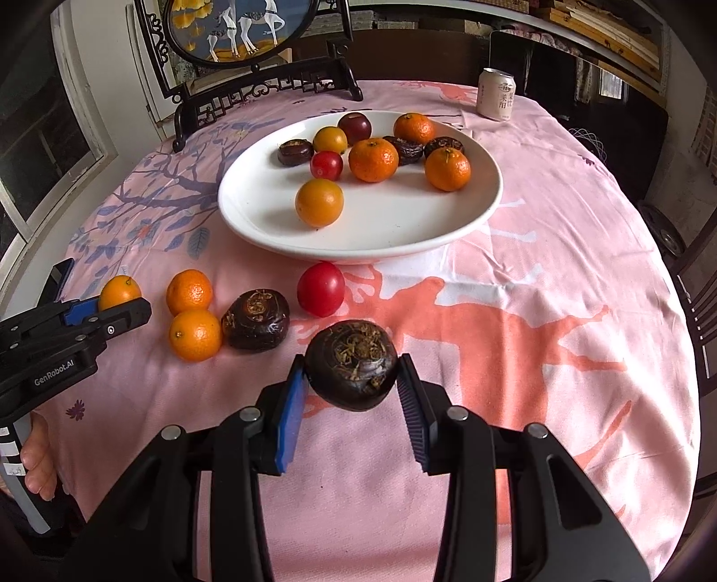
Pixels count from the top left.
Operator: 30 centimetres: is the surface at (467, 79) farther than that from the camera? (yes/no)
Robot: yes
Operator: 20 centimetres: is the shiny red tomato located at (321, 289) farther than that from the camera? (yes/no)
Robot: no
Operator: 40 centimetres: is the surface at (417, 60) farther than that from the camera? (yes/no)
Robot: yes
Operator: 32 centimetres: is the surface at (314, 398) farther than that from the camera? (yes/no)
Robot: no
